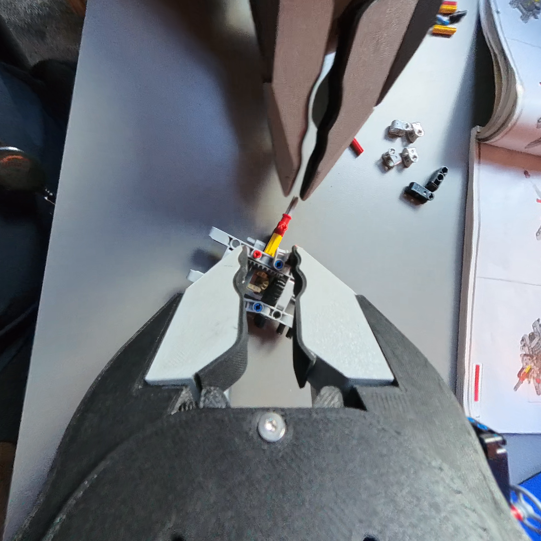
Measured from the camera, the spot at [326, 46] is 4 in away.
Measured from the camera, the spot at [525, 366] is 8 in away.
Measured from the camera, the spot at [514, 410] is 8 in away.
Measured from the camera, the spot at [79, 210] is 6 in away.
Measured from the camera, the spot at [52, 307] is 6 in away.
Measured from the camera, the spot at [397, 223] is 8 in away.
